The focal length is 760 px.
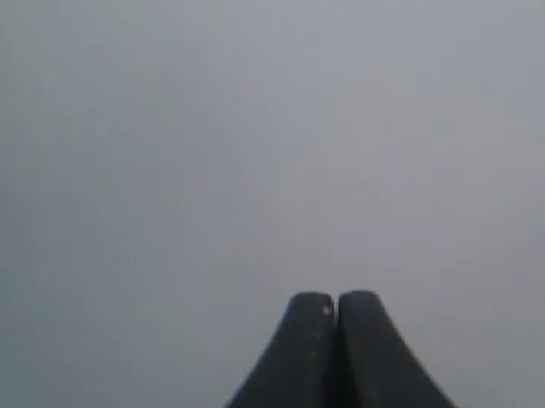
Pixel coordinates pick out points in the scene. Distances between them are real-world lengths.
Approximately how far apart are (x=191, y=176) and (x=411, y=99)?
197 millimetres

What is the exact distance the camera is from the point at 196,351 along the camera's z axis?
70.2cm

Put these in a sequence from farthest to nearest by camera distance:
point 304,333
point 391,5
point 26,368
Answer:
point 26,368, point 391,5, point 304,333

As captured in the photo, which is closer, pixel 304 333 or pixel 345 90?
pixel 304 333

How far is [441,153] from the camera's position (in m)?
0.605

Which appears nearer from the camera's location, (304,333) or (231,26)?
(304,333)

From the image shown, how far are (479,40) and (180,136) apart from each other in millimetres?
256

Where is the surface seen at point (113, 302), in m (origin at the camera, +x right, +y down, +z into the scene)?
(-0.141, 0.087, 0.704)

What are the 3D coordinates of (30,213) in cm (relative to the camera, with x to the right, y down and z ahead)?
(-21.3, 0.7, 69.3)

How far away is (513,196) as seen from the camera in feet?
1.981

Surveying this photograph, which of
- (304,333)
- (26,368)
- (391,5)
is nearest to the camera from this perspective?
(304,333)

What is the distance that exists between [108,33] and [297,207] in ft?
0.690

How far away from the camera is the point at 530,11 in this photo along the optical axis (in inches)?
21.76

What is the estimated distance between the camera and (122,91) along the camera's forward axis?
2.082 ft

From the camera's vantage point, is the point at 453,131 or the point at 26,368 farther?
the point at 26,368

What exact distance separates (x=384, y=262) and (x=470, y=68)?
18.1 centimetres

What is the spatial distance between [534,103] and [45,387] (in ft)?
1.692

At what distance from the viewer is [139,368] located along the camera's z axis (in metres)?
0.721

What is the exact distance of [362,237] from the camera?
642 millimetres

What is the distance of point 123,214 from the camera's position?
26.50 inches

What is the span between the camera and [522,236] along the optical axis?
61.5cm

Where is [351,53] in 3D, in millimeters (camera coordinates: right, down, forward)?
(62, -119, 588)
